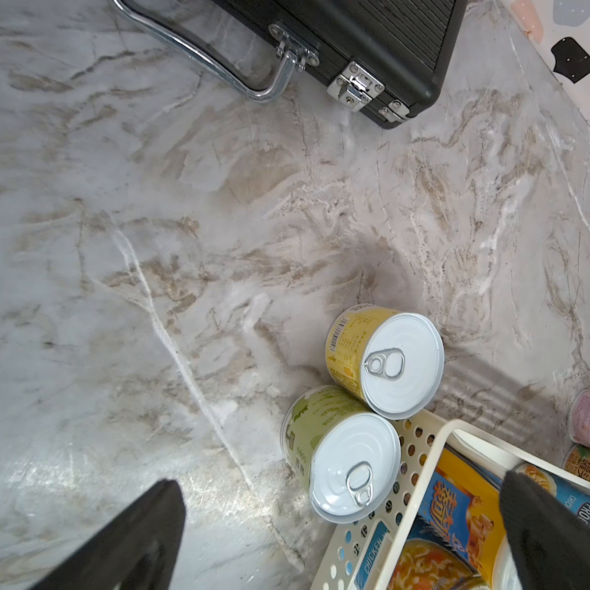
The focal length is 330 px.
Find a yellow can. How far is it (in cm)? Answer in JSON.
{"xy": [382, 345], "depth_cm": 23.4}
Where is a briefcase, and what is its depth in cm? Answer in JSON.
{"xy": [375, 47], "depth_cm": 20.5}
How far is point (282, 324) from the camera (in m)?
0.26
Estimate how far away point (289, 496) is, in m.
0.28
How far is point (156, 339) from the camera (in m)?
0.22
